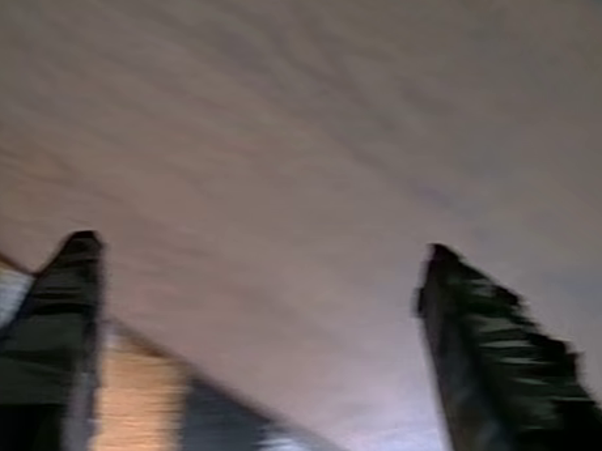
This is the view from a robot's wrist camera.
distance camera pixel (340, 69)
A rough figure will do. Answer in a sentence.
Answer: Seen from the camera, pixel (340, 69) lies at a depth of 62 centimetres.
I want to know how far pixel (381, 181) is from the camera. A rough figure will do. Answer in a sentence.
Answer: The distance from the camera to pixel (381, 181) is 65 centimetres.
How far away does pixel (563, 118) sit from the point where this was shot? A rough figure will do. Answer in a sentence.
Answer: The distance between the lens and pixel (563, 118) is 63 centimetres.
